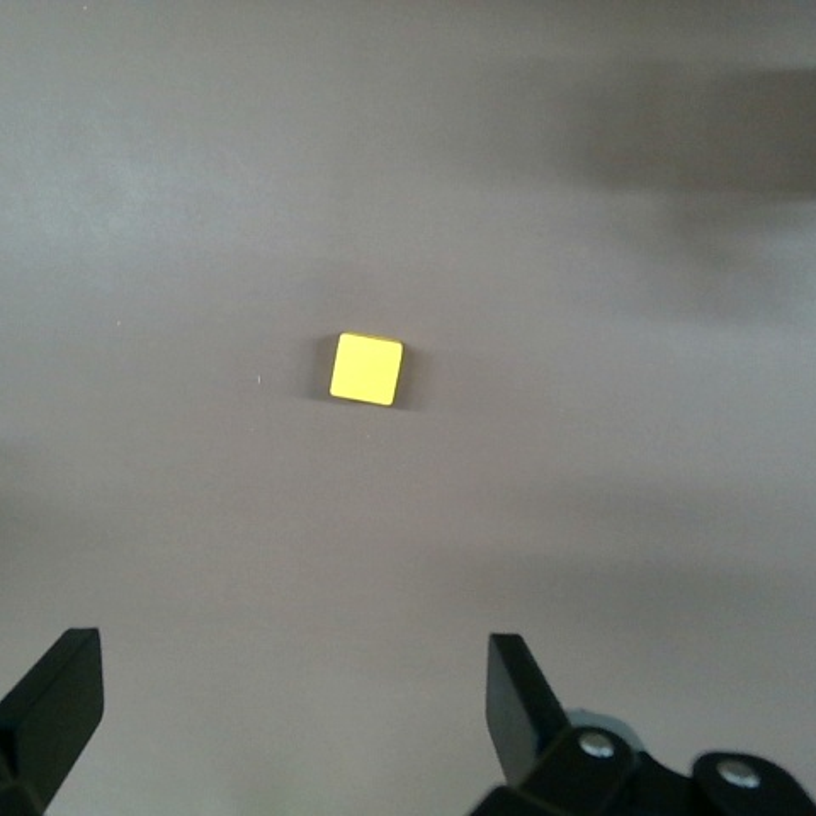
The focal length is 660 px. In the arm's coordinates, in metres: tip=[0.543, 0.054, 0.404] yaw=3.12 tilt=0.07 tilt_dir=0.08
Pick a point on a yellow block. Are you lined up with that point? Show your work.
Yellow block: pixel (368, 361)
Spot straight below the gripper: (359, 421)
Gap right in the picture ≈ 0.009 m
Gap up in the picture ≈ 0.053 m
Picture right, in the arm's axes = (cos(yaw), sin(yaw)) = (cos(3.12), sin(3.12)) = (-1.000, 0.022)
Picture up, in the arm's axes = (-sin(yaw), cos(yaw)) = (-0.022, -1.000)
Move = gap right × picture right + gap up × picture up = 0.009 × (-1.000, 0.022) + 0.053 × (-0.022, -1.000) = (-0.010, -0.053) m
Goal = tip + move = (0.543, 0.054) + (-0.010, -0.053) = (0.533, 0.001) m
Distance to move = √((-0.010)² + (-0.053)²) = 0.054 m
Lined up (within 0.02 m)? 0.054 ≥ 0.02, so no
